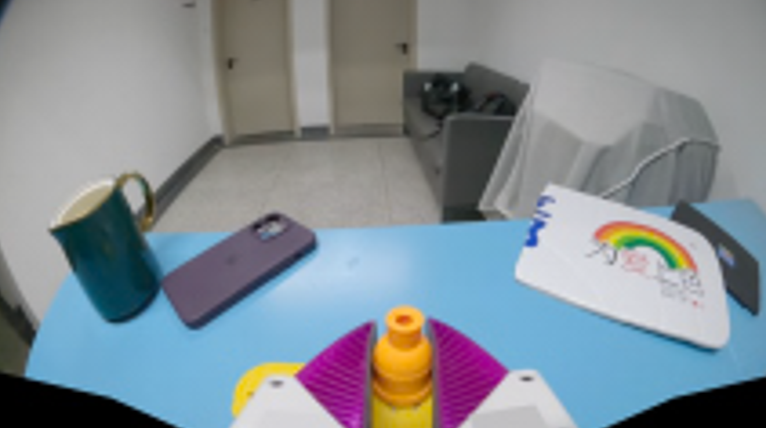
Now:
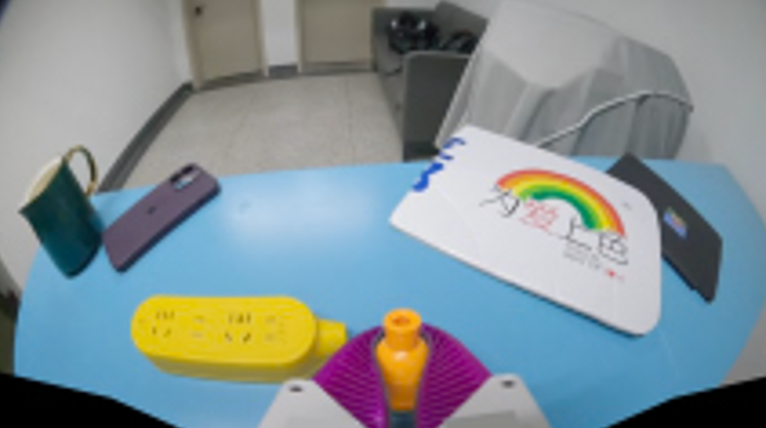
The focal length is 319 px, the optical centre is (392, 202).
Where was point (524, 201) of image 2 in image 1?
[620, 250]
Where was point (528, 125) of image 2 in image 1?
[585, 182]
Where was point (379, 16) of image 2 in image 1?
[410, 78]
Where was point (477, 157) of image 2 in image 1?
[571, 214]
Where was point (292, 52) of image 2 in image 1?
[324, 113]
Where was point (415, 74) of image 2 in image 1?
[455, 136]
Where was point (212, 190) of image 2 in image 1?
[310, 243]
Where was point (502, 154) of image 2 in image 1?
[591, 210]
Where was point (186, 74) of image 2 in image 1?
[217, 127]
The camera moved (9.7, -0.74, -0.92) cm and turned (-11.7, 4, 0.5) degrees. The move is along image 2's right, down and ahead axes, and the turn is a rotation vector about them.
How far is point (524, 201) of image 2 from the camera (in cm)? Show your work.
Match in image 1: (620, 250)
Lens distortion: too large to triangulate
Depth by eye ≈ 32.1 cm
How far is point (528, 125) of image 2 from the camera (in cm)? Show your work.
Match in image 1: (585, 182)
Lens distortion: too large to triangulate
Depth by eye ≈ 67.0 cm
